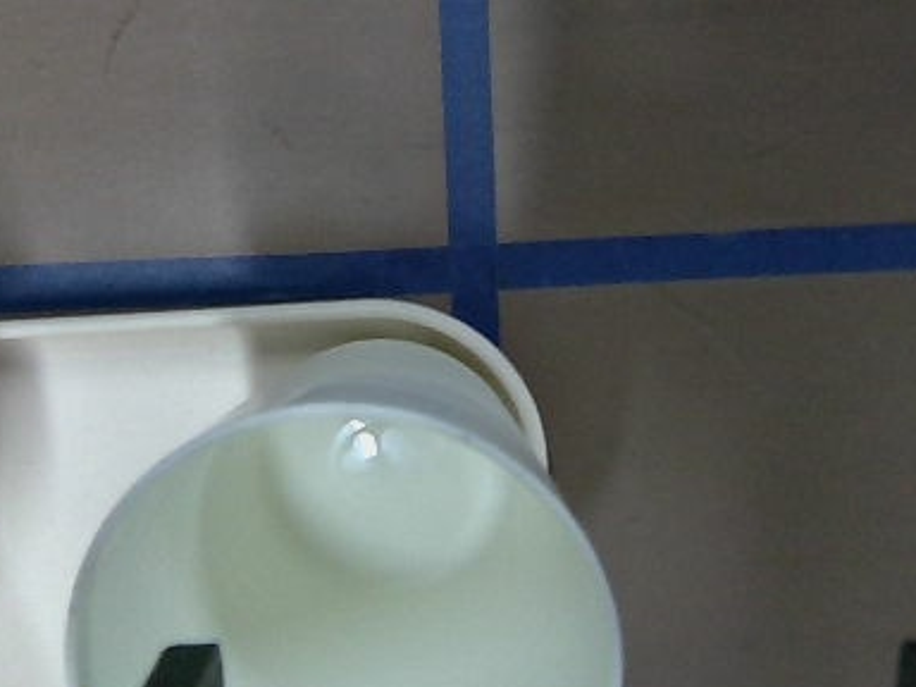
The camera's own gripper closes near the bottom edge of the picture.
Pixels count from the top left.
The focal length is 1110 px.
### What distance is the cup at (375, 549) from the camera at, in millimetres? Number only.
239

### left or right for the cup at (375, 549)
left

